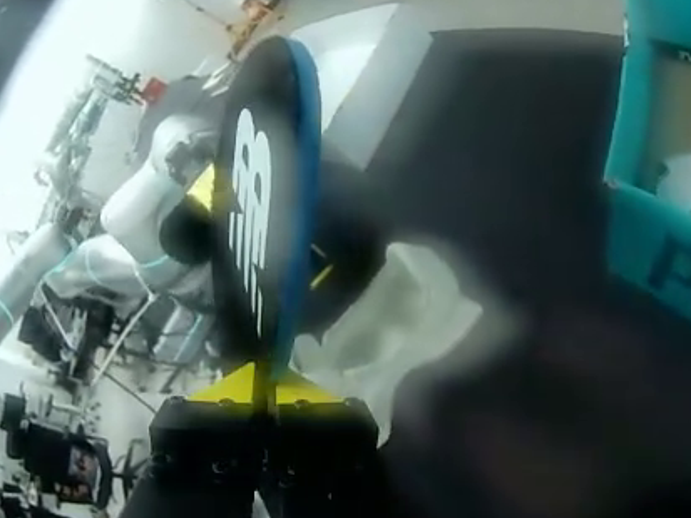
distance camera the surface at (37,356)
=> 359.7cm
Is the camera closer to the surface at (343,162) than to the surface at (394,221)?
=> No
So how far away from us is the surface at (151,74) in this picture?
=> 348.6cm
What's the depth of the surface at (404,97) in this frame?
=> 53.8cm
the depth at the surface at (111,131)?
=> 332.2cm
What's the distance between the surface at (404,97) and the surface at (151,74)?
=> 434.7cm
